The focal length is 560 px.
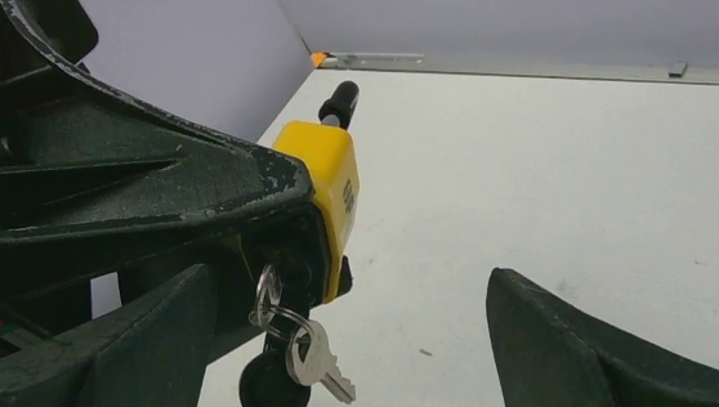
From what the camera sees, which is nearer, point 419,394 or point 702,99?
point 419,394

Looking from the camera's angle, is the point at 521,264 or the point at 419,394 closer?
the point at 419,394

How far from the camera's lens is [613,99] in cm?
58.2

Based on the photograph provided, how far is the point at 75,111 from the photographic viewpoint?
156 millimetres

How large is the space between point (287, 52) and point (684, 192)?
1.991 ft

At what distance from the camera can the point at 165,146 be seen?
0.482 feet

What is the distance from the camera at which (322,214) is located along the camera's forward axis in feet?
0.492

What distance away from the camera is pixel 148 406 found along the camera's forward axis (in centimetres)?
10.1

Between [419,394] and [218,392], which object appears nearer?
[419,394]

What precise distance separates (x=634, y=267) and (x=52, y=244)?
0.444 m

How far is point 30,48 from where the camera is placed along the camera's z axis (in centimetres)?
16.3

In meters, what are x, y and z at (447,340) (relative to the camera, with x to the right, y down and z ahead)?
(0.076, 0.118, 0.480)

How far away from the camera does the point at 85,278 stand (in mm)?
133

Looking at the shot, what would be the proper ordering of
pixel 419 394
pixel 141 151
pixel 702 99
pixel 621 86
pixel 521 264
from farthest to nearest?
pixel 621 86 → pixel 702 99 → pixel 521 264 → pixel 419 394 → pixel 141 151

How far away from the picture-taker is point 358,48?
0.847m

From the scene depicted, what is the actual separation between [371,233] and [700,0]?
390 millimetres

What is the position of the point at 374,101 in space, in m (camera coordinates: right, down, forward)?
(0.020, -0.137, 0.755)

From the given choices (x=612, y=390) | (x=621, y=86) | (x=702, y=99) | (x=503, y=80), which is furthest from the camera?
(x=503, y=80)

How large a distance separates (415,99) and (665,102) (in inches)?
11.39

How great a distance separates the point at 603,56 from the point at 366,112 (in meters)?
0.294

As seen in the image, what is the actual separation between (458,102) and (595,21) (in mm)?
174

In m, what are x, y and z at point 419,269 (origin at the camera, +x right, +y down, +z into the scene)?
(0.058, 0.064, 0.541)

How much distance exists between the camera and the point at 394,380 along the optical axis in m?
0.475
